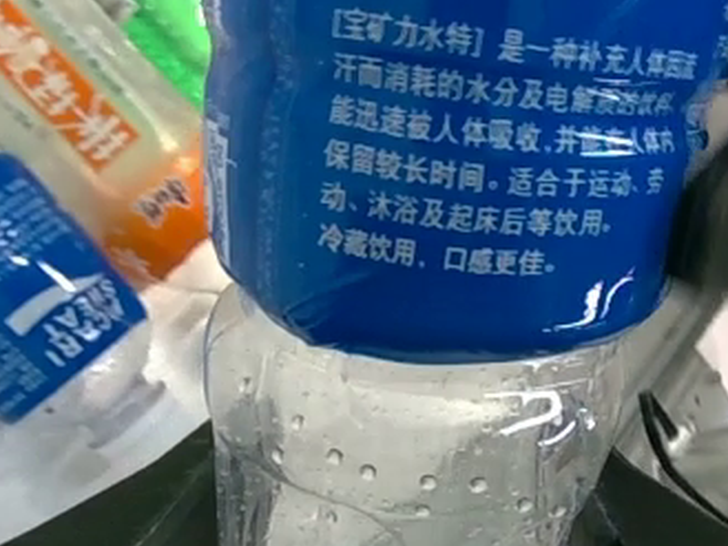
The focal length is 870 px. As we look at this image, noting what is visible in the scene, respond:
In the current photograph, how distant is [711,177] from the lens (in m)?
0.081

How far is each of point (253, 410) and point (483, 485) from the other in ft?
0.093

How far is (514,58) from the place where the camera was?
6.8 centimetres

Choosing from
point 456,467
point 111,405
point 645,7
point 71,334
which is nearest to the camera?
point 645,7

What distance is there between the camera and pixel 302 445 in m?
0.100

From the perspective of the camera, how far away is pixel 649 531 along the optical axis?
83 mm

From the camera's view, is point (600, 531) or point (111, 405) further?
point (111, 405)

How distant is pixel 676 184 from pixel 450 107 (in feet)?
0.081

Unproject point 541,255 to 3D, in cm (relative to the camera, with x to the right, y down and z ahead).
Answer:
(1.5, -0.1, 7.4)

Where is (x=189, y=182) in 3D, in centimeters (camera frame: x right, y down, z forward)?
(-6.2, -3.2, 31.6)

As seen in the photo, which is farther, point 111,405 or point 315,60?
point 111,405

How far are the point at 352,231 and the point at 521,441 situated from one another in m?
0.036

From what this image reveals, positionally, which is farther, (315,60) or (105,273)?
(105,273)

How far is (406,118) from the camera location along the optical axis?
0.071m

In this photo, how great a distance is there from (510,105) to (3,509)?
0.909ft

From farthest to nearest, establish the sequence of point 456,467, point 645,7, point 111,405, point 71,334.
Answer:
point 111,405, point 71,334, point 456,467, point 645,7

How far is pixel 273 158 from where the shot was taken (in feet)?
0.260

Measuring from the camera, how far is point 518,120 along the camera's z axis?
69mm

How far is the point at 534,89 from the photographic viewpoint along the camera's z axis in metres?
0.069

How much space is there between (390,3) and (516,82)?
1.2 cm

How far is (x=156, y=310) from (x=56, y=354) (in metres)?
0.089

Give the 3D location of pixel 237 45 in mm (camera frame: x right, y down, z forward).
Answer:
(-11, -21, 82)

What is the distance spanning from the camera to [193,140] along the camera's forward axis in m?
0.324
